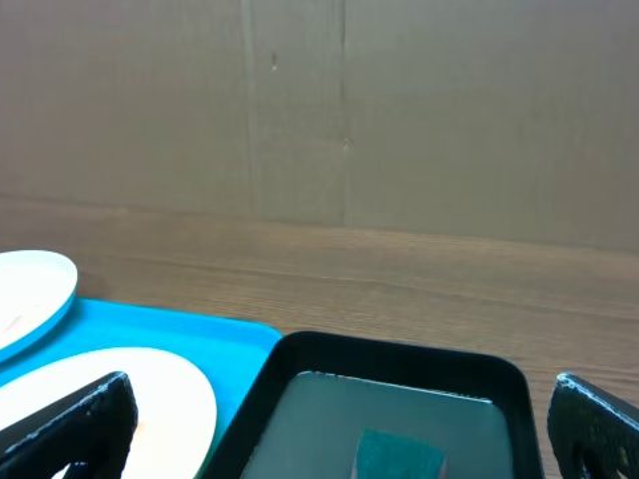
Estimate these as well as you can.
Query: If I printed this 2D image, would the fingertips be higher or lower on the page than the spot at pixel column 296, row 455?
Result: higher
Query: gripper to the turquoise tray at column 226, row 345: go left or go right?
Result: left
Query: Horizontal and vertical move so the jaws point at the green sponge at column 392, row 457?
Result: right: 0.031 m and down: 0.157 m
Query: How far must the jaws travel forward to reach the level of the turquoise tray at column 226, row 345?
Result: about 0.252 m
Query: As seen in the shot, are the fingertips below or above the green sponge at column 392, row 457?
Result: above
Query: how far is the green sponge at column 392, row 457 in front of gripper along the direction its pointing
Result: about 0.110 m
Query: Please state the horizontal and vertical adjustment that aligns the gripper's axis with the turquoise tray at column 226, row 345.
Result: left: 0.107 m and down: 0.187 m
